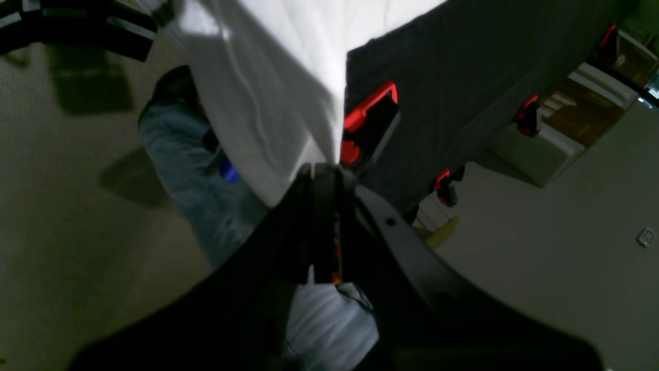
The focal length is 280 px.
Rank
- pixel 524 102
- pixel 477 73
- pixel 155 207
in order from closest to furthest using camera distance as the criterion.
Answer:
pixel 477 73
pixel 524 102
pixel 155 207

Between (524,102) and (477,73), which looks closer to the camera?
(477,73)

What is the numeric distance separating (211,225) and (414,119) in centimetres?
43.7

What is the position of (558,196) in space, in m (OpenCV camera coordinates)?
(1.340, 0.060, 1.645)

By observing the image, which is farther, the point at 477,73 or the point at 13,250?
the point at 13,250

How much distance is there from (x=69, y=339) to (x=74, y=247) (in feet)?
2.26

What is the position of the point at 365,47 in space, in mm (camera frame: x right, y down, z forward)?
(24, -97, 198)

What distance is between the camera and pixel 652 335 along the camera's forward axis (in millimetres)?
1244

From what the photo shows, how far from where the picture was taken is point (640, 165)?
1.58 m

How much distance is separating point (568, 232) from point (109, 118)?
7.060 feet

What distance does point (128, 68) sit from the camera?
31.07 inches

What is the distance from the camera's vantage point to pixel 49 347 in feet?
4.31

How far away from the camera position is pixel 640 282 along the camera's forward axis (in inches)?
53.27

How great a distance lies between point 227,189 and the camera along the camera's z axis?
59.1 centimetres

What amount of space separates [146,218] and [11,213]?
1.267 feet

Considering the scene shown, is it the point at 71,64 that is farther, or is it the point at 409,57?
the point at 71,64

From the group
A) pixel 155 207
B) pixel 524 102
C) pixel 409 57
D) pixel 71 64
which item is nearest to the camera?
pixel 409 57

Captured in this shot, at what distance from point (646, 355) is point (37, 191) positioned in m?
2.45

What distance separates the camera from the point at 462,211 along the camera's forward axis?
1.78m

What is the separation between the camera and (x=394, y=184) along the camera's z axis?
41.3 centimetres

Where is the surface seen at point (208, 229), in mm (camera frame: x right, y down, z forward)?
(-243, 86, 564)

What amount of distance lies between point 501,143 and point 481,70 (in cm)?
171.9

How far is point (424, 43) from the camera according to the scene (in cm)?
23.8
